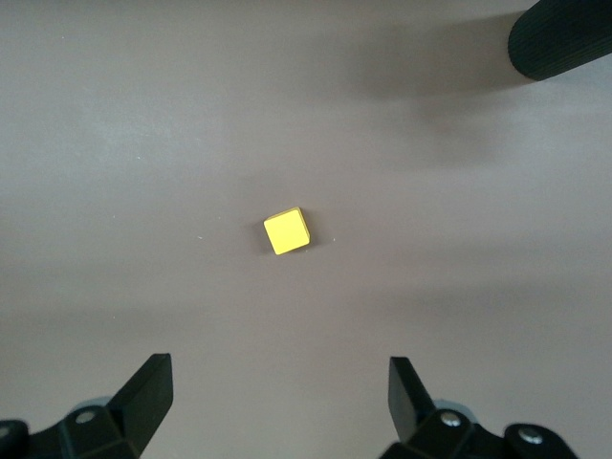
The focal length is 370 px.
> To reach the black ribbed cylinder, which way would the small bright yellow cube at column 285, row 227 need to slide across the image, right or left?
(A) right (B) left
(A)
> in the picture, is the black ribbed cylinder down or up relative to the small bright yellow cube at column 285, row 227?
(A) up (B) down
(A)
> Check this for me: is the small bright yellow cube at column 285, row 227 narrower than 1 in?
(A) Yes (B) No
(B)
